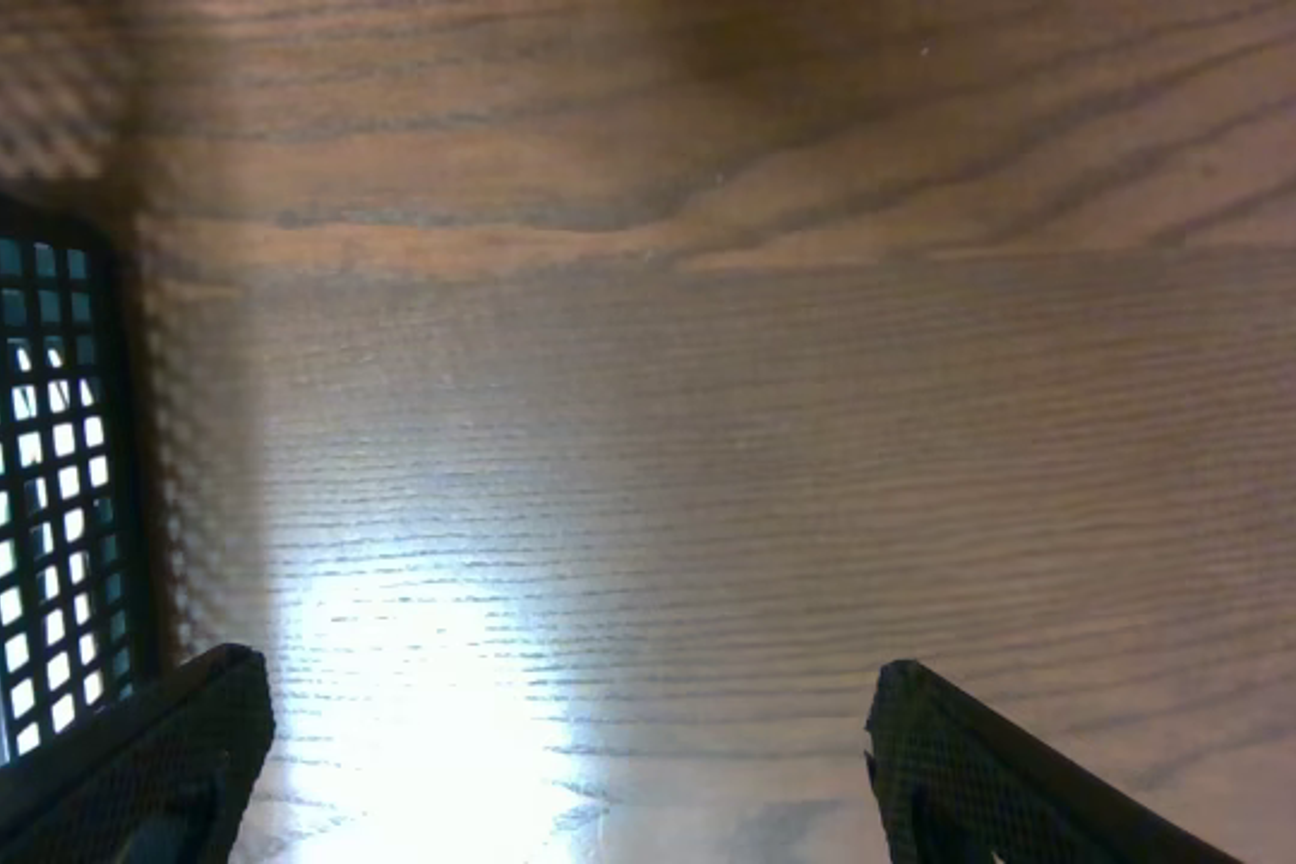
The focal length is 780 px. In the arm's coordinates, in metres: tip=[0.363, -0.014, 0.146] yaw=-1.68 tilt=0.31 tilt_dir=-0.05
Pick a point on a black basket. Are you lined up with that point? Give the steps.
Black basket: pixel (13, 265)
Spot straight below the gripper: (575, 482)
Error right in the picture ≈ -0.140 m
Error up in the picture ≈ 0.063 m
Picture right, in the arm's axes = (cos(yaw), sin(yaw)) = (cos(-1.68), sin(-1.68)) = (-0.109, -0.994)
Picture up, in the arm's axes = (-sin(yaw), cos(yaw)) = (0.994, -0.109)
Move = error right × picture right + error up × picture up = -0.140 × (-0.109, -0.994) + 0.063 × (0.994, -0.109) = (0.078, 0.132) m
Goal = tip + move = (0.363, -0.014) + (0.078, 0.132) = (0.441, 0.118) m
Distance to move = √(0.078² + 0.132²) = 0.153 m
Lined up (within 0.02 m)? 0.153 ≥ 0.02, so no
